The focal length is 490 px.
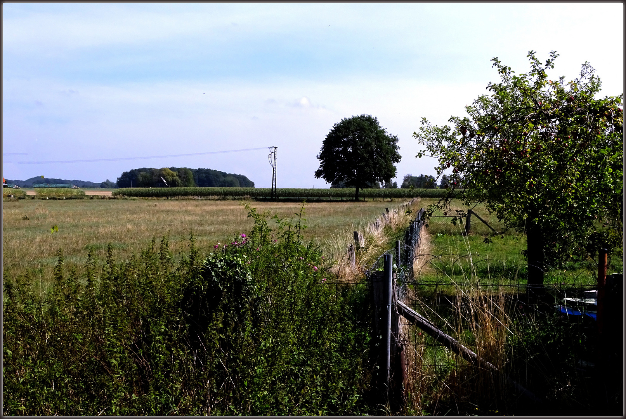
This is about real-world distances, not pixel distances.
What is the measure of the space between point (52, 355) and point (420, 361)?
323 centimetres

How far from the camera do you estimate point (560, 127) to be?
5906 mm

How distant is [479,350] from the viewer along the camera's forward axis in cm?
434

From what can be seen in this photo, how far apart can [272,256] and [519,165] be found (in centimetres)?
312

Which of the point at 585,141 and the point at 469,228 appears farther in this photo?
the point at 469,228

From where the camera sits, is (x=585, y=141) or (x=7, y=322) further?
(x=585, y=141)

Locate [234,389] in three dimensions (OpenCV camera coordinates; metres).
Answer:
(-0.64, 1.47, 4.00)

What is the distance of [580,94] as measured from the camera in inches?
253

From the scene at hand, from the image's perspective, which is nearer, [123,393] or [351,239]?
[123,393]

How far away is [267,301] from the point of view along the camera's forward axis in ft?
15.4

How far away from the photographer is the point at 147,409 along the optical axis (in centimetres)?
372

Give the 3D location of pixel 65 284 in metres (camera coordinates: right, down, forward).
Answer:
(-2.56, 0.77, 5.07)

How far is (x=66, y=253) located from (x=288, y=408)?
1438cm

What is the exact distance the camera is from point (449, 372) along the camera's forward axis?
4438mm

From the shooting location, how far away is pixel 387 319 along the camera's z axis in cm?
425

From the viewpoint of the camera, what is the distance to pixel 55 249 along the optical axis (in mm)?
16547

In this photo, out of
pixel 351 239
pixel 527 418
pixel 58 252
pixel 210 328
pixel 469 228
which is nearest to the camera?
pixel 527 418

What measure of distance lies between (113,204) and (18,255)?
40087 millimetres

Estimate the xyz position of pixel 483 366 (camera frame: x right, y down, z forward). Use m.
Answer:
(1.48, 1.35, 4.24)

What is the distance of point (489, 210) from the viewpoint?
34.0ft

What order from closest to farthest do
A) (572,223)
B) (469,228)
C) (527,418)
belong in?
(527,418) < (572,223) < (469,228)

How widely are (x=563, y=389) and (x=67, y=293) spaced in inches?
186

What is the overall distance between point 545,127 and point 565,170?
1.95 ft
